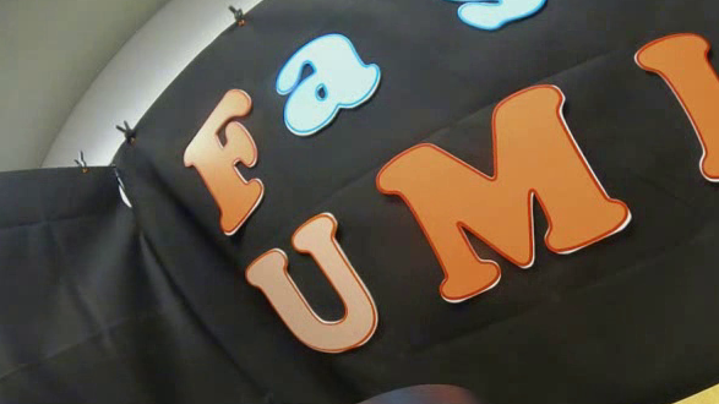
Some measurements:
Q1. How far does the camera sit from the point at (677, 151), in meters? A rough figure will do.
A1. 0.48

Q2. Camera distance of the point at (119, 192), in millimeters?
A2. 1131

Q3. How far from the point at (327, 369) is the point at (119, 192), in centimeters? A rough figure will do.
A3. 93

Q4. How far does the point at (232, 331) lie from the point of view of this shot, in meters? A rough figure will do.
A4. 0.98

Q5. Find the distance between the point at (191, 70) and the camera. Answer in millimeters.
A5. 1008

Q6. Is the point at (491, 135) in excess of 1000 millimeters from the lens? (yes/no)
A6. No.

